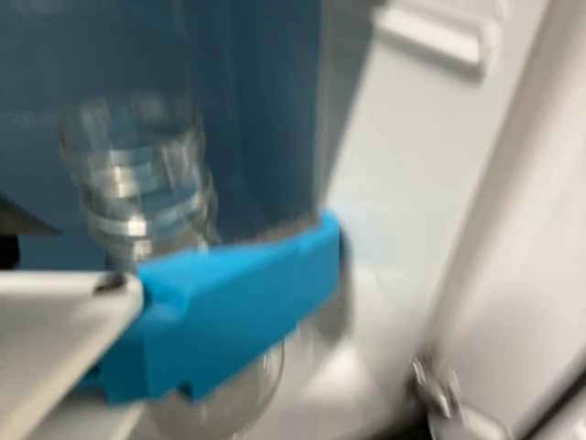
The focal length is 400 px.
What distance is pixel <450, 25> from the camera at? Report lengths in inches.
3.7 in

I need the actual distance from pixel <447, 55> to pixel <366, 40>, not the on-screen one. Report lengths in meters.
0.030 m

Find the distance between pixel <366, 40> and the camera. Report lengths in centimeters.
11.9 cm

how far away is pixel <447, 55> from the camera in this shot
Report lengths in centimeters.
9.7 cm

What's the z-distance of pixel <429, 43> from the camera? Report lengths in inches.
3.9 in

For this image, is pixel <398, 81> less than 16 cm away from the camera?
yes

